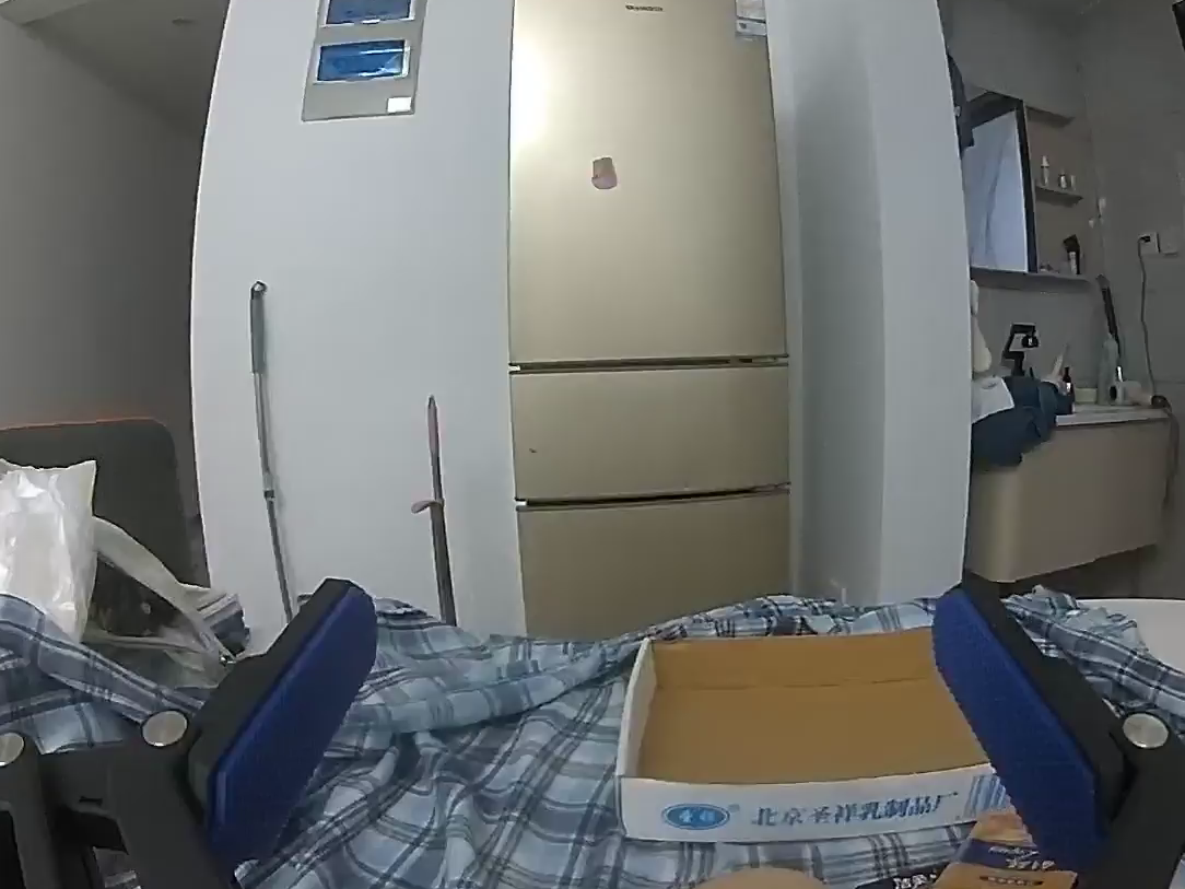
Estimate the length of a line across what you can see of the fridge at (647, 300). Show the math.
Physical span ≈ 51.5 cm
Edge pixels: (509, 304), (784, 297)
Span in the image = √((784 − 509)² + (304 − 297)²) = 275 px
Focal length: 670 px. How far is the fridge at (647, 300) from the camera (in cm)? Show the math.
Depth = focal length × physical span / span in the image = 670 × 51.5 / 275 = 125.5 cm
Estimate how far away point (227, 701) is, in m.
0.065
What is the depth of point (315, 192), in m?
1.565
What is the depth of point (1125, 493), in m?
1.520
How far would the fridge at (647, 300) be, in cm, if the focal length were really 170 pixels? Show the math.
Depth = focal length × physical span / span in the image = 170 × 51.5 / 275 = 31.8 cm
